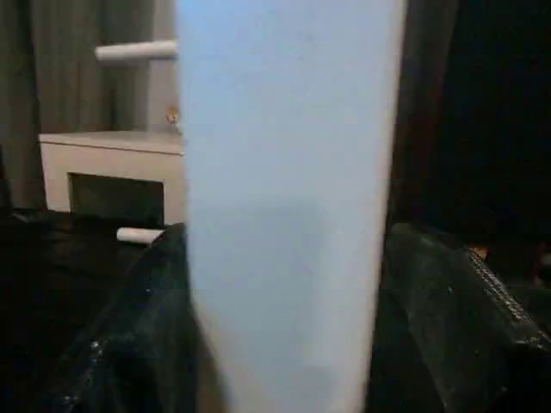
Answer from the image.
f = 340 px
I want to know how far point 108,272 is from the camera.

48.4 cm.

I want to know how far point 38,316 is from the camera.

38.0 cm.

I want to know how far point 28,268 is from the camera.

48.1 cm.

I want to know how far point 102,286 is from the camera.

44.9 cm.

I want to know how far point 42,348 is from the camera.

33.3 cm.

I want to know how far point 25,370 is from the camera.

30.6 cm.

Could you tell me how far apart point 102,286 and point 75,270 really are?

6.9 cm.

